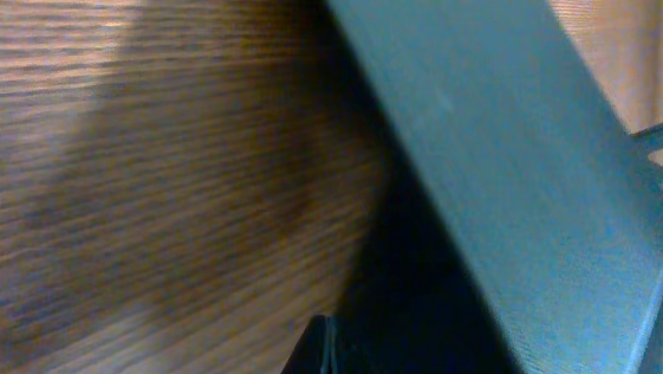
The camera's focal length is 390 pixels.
Which one is farther, camera-wise: point (x=97, y=152) or point (x=437, y=296)?
Answer: point (x=437, y=296)
How far back from the lens is point (x=418, y=336)? Give it in meters.
Answer: 0.163
how much behind point (x=320, y=255) is point (x=390, y=277)
Give it in meters.
Answer: 0.028
